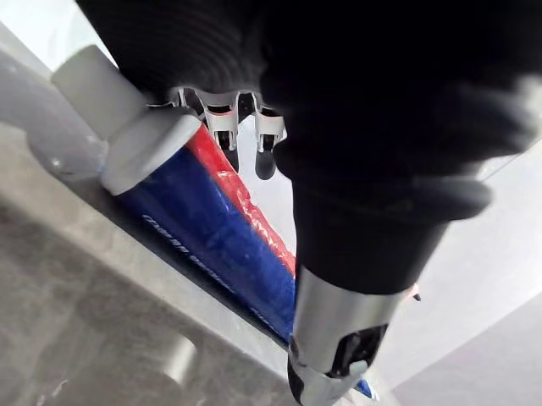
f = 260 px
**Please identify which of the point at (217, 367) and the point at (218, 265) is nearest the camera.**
The point at (217, 367).

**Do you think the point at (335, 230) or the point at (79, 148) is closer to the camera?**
The point at (335, 230).

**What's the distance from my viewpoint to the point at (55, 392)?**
~6.6cm.

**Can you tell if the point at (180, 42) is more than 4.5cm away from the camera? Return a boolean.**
True

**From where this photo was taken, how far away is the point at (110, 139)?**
~7.5cm.

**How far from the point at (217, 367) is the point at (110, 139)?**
~7.7cm.

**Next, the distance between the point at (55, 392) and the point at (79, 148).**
~7.3cm.

